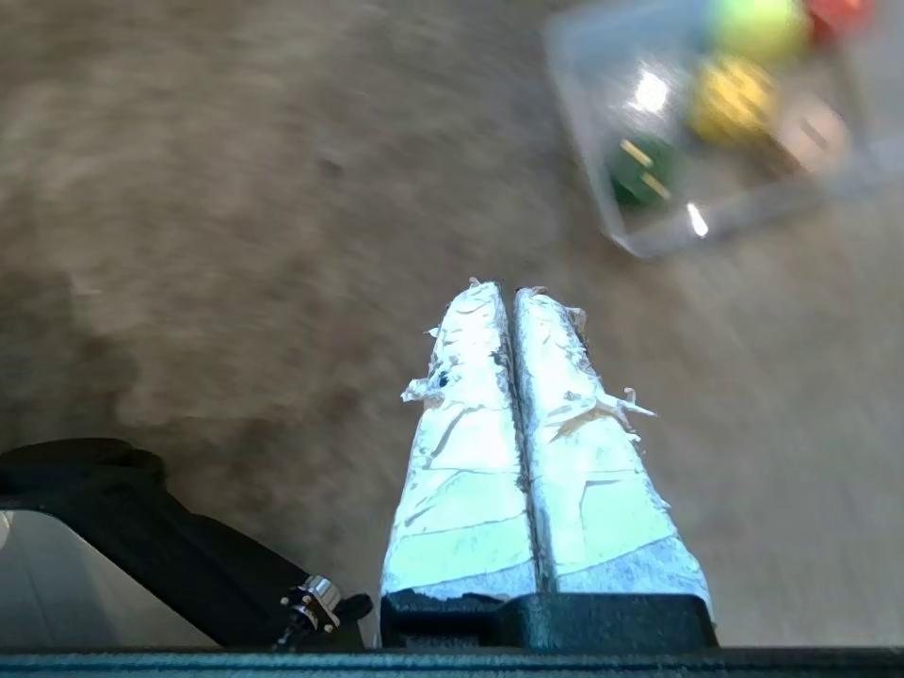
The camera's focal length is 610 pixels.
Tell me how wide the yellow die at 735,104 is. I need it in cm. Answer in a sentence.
A grasp on the yellow die at 735,104 requires a jaw opening of about 7.4 centimeters.
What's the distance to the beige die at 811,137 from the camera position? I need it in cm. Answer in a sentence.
In camera coordinates, the beige die at 811,137 has a depth of 51.8 centimeters.
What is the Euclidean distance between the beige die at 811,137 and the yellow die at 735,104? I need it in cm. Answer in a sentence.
The vector from the beige die at 811,137 to the yellow die at 735,104 has a length of 7.8 centimeters.
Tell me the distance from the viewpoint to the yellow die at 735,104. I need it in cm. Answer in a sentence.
The image puts the yellow die at 735,104 at a depth of 50.1 centimeters.
